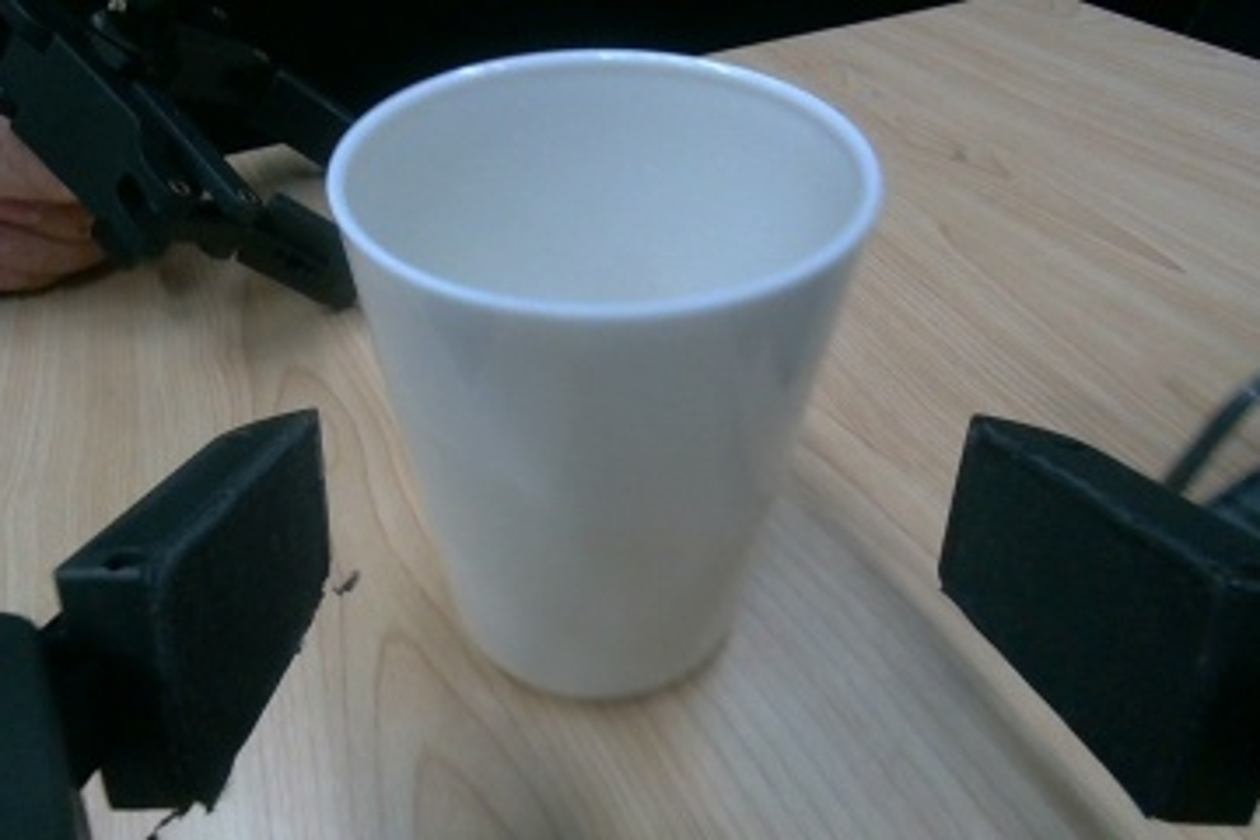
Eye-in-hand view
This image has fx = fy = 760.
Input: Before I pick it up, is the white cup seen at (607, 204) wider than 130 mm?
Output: No
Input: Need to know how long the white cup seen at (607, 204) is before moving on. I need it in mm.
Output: Around 103 mm long.
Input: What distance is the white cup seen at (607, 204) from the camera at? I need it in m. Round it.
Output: Its depth is about 0.14 m.
